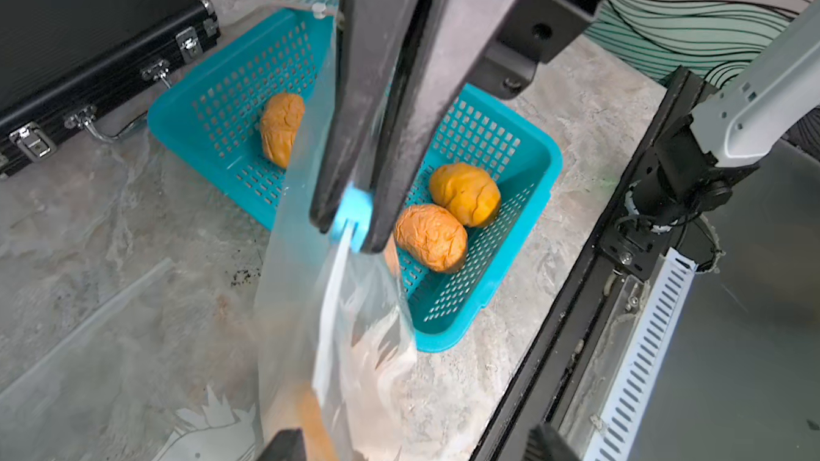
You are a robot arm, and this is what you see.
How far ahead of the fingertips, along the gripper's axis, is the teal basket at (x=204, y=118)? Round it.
Estimated 37 centimetres.
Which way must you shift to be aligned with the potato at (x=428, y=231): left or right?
My answer: right.
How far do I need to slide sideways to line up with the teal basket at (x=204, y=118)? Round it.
Estimate: 22 centimetres to the left.
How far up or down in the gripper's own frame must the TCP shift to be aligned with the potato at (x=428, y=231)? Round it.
Move 13 centimetres down.
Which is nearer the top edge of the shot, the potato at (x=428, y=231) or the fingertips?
The potato at (x=428, y=231) is closer to the top edge than the fingertips.
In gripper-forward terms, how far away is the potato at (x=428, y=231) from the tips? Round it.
Approx. 31 centimetres.
